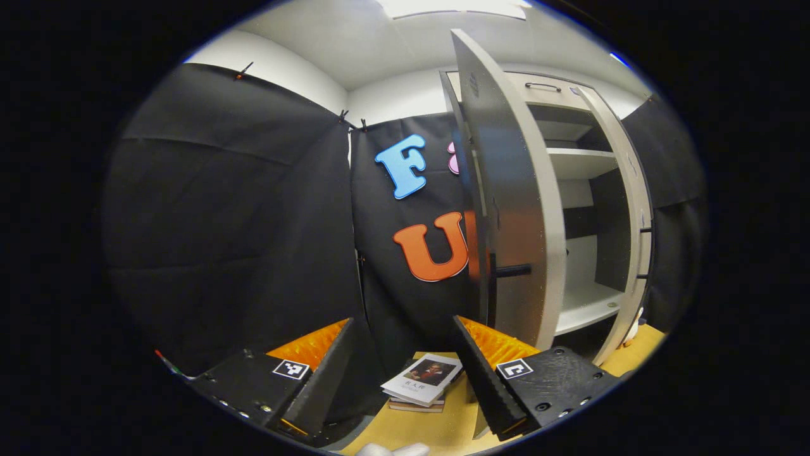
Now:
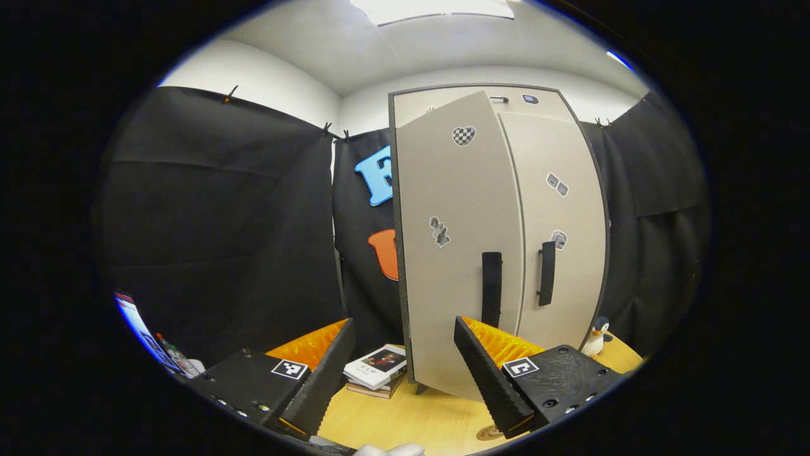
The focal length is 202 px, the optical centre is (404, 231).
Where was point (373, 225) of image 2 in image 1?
[399, 221]
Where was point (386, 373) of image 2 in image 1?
[438, 387]
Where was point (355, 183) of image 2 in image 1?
[376, 175]
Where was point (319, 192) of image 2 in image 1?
[337, 184]
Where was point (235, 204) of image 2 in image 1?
[239, 193]
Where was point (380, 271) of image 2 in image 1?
[409, 272]
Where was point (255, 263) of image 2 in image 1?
[263, 266]
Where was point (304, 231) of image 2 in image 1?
[321, 227]
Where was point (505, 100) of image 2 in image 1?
[558, 90]
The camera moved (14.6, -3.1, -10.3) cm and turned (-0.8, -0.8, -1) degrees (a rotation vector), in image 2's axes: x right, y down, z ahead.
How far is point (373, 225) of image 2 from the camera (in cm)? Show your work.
Same point in image 1: (399, 221)
Lens distortion: small
Without the rotation = (399, 221) rotated by (0.8, 0.8, 1) degrees = (402, 218)
Disparity in x = 402 - 373 = 29 px
Pixels from centre = 402 - 404 = -2 px
Depth = (focal length * move right - pixels from centre * move ahead) / disparity = (202 * 14.6 - (-2) * (-10.3)) / 29 = (2949.2 - 20.6) / 29 = 2928.6 / 29 = 101.0 cm
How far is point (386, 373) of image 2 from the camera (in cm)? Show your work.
Same point in image 1: (438, 387)
Lens distortion: too large to triangulate
Estimated depth: about 52.2 cm
